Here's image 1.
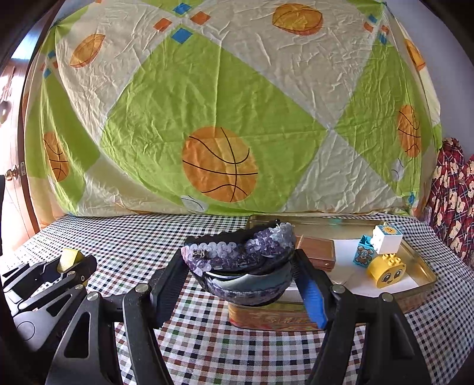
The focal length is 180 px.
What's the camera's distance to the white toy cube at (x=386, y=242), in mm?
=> 186
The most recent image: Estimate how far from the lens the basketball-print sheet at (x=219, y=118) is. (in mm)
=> 325
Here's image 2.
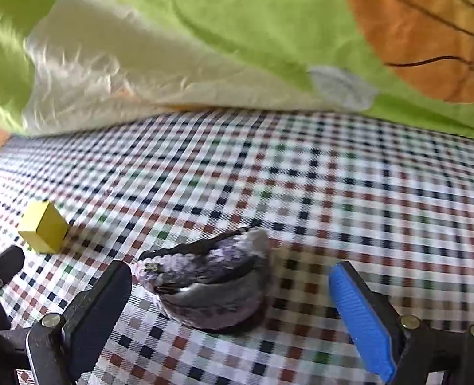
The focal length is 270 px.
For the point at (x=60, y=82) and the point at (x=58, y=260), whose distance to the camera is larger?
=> point at (x=60, y=82)
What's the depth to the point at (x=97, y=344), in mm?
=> 72
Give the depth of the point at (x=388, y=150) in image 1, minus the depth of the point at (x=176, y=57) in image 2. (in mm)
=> 143
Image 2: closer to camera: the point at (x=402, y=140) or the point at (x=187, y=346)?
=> point at (x=187, y=346)
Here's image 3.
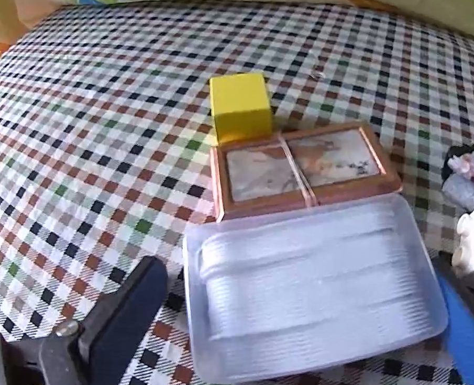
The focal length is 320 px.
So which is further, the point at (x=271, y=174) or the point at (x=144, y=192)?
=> point at (x=144, y=192)
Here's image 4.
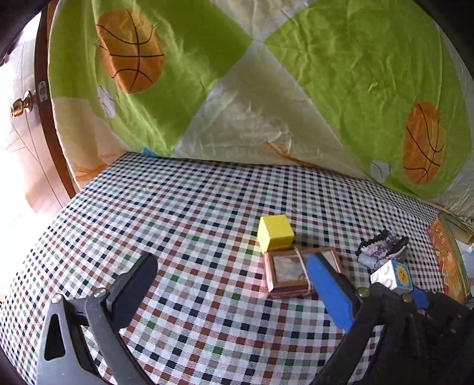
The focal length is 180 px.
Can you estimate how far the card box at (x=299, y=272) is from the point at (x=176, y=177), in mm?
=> 210
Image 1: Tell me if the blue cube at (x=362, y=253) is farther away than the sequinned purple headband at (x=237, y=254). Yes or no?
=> yes
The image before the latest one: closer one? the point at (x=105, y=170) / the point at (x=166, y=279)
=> point at (x=166, y=279)
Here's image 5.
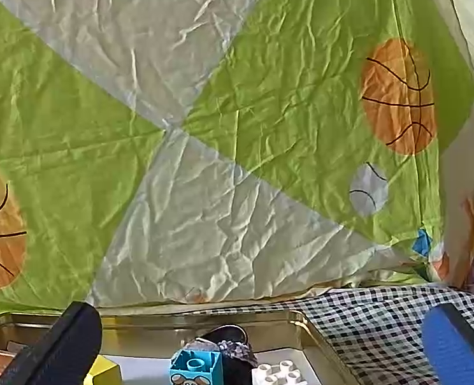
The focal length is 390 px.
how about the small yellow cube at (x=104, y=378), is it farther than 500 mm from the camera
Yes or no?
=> no
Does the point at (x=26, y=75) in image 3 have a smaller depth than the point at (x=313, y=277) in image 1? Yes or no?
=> no
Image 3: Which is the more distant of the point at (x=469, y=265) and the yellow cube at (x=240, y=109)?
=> yellow cube at (x=240, y=109)
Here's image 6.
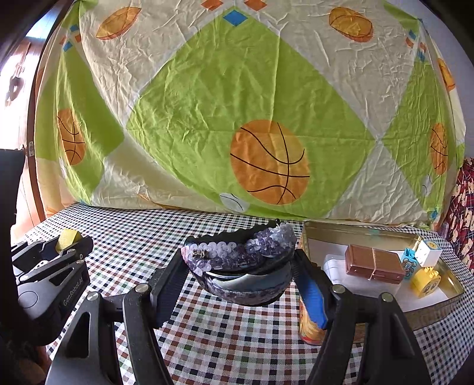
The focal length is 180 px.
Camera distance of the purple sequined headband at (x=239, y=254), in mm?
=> 95
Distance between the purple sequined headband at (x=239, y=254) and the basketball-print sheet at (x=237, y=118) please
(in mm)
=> 267
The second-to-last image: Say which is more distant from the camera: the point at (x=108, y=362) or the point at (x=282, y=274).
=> point at (x=282, y=274)
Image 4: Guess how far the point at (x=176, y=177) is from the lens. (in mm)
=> 261
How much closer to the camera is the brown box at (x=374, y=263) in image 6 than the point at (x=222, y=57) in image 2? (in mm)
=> 50
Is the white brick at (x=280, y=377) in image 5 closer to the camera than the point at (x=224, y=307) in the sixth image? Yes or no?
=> no
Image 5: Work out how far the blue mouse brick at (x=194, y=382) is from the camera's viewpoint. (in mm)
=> 248
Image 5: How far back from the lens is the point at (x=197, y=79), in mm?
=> 410
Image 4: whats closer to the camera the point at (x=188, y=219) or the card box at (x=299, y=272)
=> card box at (x=299, y=272)
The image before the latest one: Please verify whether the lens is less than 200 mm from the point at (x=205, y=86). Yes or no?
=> no
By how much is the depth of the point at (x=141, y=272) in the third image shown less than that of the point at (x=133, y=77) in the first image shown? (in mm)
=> 175
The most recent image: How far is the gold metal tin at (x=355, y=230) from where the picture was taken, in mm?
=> 278
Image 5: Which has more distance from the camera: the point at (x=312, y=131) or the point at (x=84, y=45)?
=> point at (x=312, y=131)
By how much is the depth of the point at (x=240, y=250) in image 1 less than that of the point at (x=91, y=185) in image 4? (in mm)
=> 145
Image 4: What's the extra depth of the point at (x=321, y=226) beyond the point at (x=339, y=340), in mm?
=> 101
